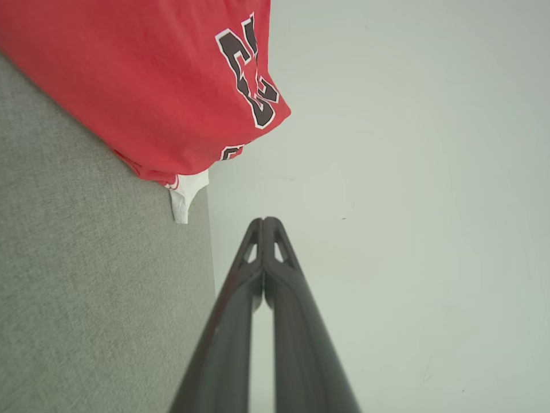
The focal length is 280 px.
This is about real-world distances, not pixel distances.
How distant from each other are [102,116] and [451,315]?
0.788m

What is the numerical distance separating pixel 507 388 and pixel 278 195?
78.5 cm

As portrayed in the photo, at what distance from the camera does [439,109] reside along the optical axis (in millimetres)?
555

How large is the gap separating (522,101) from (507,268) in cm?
35.0

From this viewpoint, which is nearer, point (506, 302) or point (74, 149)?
point (74, 149)

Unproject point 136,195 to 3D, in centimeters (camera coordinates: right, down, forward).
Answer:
(-11.8, -1.0, 23.1)

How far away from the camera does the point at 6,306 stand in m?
0.118

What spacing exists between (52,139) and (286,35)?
1.624 feet

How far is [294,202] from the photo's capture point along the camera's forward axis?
612mm

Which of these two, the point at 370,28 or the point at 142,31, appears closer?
the point at 142,31

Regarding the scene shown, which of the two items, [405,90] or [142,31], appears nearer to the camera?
[142,31]

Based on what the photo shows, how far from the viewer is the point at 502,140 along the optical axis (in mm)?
554

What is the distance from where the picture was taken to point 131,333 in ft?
0.692

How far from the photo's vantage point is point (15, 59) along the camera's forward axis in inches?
4.77

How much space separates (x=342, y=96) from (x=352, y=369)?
66.7cm

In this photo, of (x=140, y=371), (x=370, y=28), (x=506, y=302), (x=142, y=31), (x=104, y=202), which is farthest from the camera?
(x=506, y=302)

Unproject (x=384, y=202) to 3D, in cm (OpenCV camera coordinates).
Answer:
(23.6, -0.8, 61.0)

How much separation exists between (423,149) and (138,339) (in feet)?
1.943

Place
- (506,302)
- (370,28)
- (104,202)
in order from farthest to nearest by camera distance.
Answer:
(506,302) → (370,28) → (104,202)

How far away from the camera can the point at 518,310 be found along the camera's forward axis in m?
0.643

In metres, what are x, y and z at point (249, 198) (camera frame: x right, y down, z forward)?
(-0.055, -0.018, 0.607)

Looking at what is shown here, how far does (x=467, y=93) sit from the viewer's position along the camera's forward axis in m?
0.543

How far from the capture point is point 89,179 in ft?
0.572
